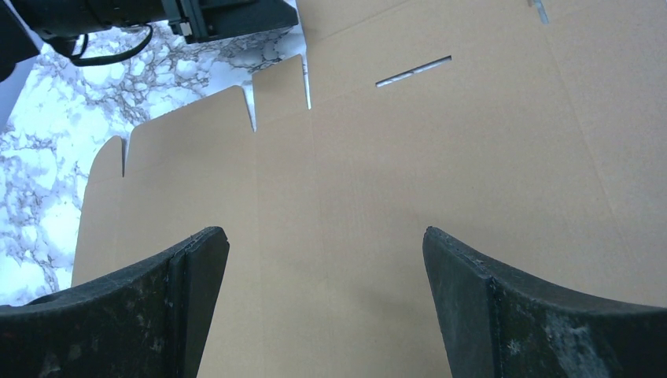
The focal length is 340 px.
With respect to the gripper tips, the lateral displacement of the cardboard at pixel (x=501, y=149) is 114 mm right.
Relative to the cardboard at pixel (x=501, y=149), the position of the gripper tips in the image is lower.
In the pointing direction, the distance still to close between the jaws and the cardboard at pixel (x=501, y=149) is 83 mm.
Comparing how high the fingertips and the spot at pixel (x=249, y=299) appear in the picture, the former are higher.
